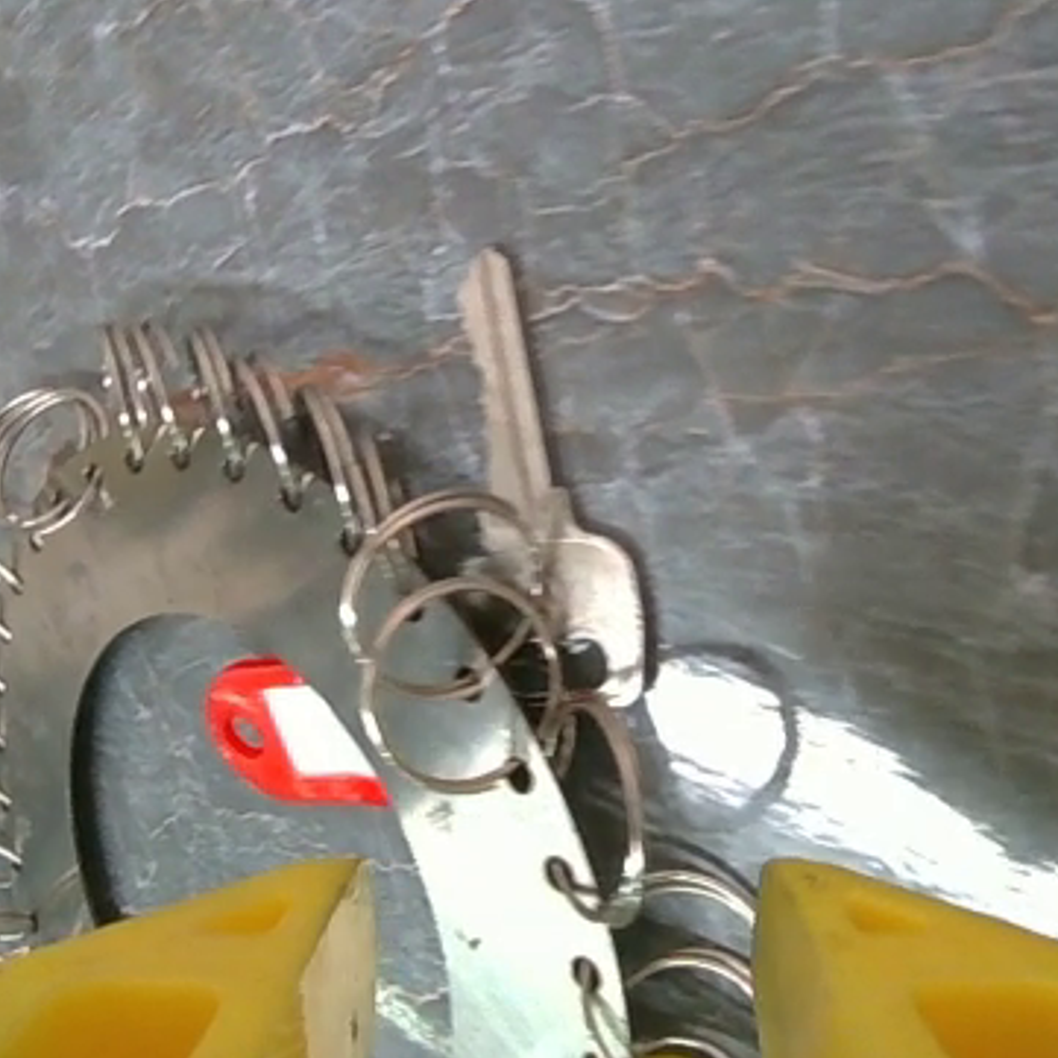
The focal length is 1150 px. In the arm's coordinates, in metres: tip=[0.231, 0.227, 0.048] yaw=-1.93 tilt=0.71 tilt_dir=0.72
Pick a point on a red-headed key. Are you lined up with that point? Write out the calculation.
Red-headed key: pixel (282, 731)
Going straight down, the gripper lands at: (760, 780)
Offset right in the picture ~ -0.067 m
Offset up in the picture ~ -0.008 m (measured parallel to the ground, though from here the point appears above the landing spot)
Picture right, in the arm's axes = (cos(yaw), sin(yaw)) = (cos(-1.93), sin(-1.93)) = (-0.352, -0.936)
Picture up, in the arm's axes = (-sin(yaw), cos(yaw)) = (0.936, -0.352)
Move = offset right * picture right + offset up * picture up = -0.067 * (-0.352, -0.936) + (-0.008) * (0.936, -0.352) = (0.016, 0.066) m
New position = tip + move = (0.231, 0.227) + (0.016, 0.066) = (0.247, 0.293) m
Distance to move = sqrt(0.016**2 + 0.066**2) = 0.068 m
Lined up (within 0.02 m)? 0.068 >= 0.02, so no
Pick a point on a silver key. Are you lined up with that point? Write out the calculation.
Silver key: pixel (529, 476)
Going straight down, the gripper lands at: (760, 780)
Offset right in the picture ~ -0.029 m
Offset up in the picture ~ 0.030 m
Picture right, in the arm's axes = (cos(yaw), sin(yaw)) = (cos(-1.93), sin(-1.93)) = (-0.352, -0.936)
Picture up, in the arm's axes = (-sin(yaw), cos(yaw)) = (0.936, -0.352)
Move = offset right * picture right + offset up * picture up = -0.029 * (-0.352, -0.936) + 0.030 * (0.936, -0.352) = (0.038, 0.017) m
New position = tip + move = (0.231, 0.227) + (0.038, 0.017) = (0.269, 0.244) m
Distance to move = sqrt(0.038**2 + 0.017**2) = 0.042 m
Lined up (within 0.02 m)? 0.042 >= 0.02, so no
